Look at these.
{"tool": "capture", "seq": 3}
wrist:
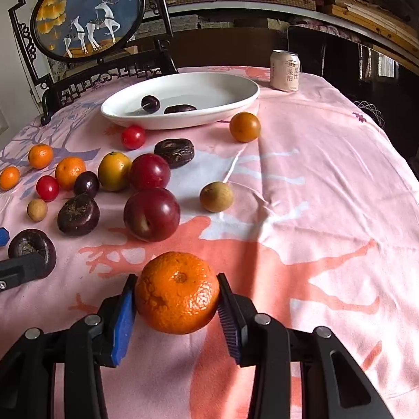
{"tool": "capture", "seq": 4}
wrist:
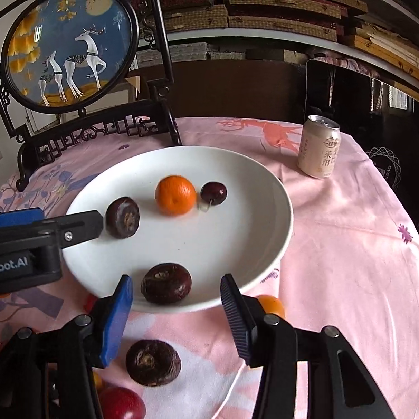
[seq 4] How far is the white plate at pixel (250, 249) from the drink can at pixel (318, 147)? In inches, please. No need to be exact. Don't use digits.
Eight inches.
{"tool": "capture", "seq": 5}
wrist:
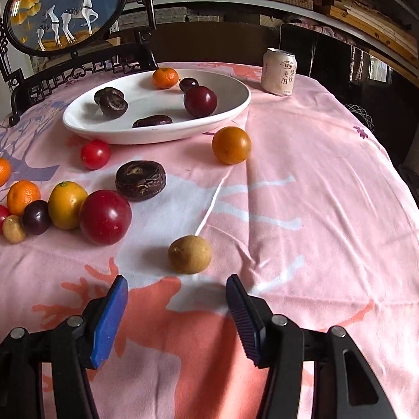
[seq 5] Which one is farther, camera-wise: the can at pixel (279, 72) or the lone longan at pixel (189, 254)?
The can.
